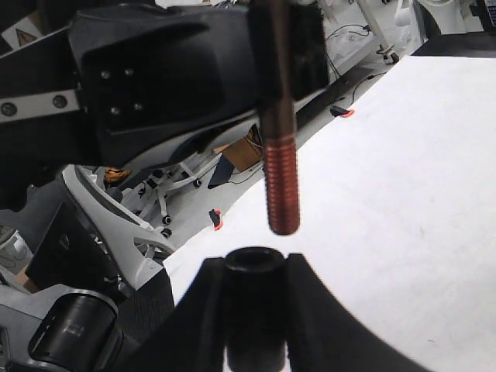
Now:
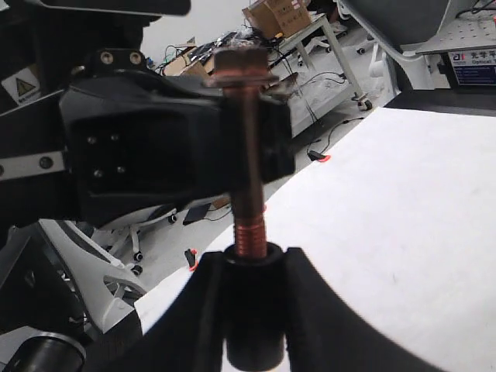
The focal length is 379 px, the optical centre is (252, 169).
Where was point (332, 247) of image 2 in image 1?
[356, 202]
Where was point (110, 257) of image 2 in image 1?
[139, 220]
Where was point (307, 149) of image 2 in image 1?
[329, 108]
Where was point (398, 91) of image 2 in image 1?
[426, 39]
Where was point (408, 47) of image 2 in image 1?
out of view
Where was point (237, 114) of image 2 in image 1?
moved
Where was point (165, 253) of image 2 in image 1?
[192, 216]
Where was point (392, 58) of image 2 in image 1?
[420, 4]
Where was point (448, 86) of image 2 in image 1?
[481, 29]
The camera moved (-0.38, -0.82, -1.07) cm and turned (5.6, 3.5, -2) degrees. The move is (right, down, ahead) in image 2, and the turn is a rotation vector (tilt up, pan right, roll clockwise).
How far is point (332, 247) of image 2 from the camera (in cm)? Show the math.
Match in image 1: (356, 202)
Lens distortion: small
Without the rotation = (356, 202) rotated by (-5.6, -3.5, 2) degrees = (331, 242)
Parallax in y = 242 - 247 = -5 px, too small to triangulate
Depth ≈ 52.2 cm
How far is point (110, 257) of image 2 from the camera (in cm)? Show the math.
Match in image 1: (139, 220)
Lens distortion: small
Without the rotation = (139, 220) rotated by (-5.6, -3.5, 2) degrees = (109, 255)
Parallax in y = 255 - 257 = -2 px, too small to triangulate
Depth ≈ 116.7 cm
